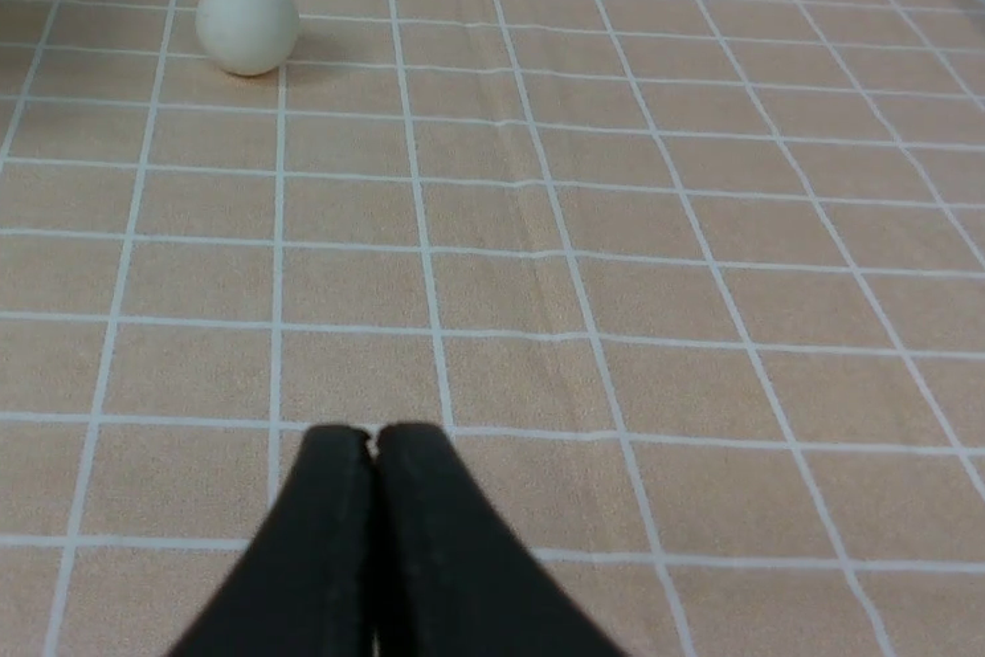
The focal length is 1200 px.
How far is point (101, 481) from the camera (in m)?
0.307
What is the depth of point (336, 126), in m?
0.450
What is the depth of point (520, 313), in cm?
37.3
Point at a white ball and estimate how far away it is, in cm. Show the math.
Pixel: (246, 12)
Edges: (202, 44), (291, 0)
Apparent size = sqrt((291 - 202)^2 + (44 - 0)^2) = 99 px
True size: about 3.8 cm
Distance from the camera = focal length * true size / apparent size = 1200 * 3.8 / 99 = 46.1 cm
